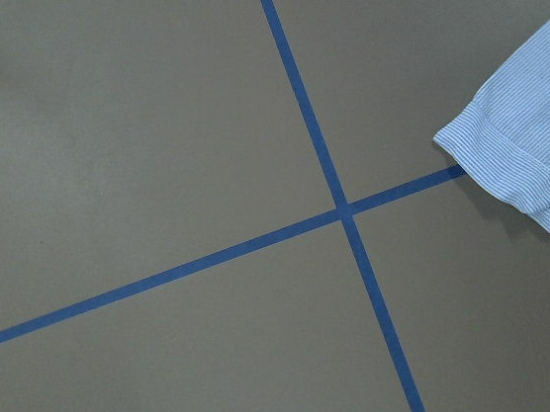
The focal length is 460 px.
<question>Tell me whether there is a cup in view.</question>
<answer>No, there isn't.</answer>
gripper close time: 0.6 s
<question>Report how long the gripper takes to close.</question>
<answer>0.6 s</answer>
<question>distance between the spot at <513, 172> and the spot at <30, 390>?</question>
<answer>approximately 0.445 m</answer>
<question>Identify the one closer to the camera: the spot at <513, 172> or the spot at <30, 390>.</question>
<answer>the spot at <513, 172></answer>
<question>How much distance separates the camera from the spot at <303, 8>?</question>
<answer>approximately 0.402 m</answer>
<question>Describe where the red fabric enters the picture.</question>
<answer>The fabric is pale blue rather than red, and it comes in from the right edge.</answer>
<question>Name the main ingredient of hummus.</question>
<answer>Chickpeas</answer>
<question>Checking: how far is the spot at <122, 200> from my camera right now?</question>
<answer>approximately 0.413 m</answer>
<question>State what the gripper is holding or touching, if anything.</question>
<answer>No gripper is visible in the photo, and nothing is seen being held.</answer>
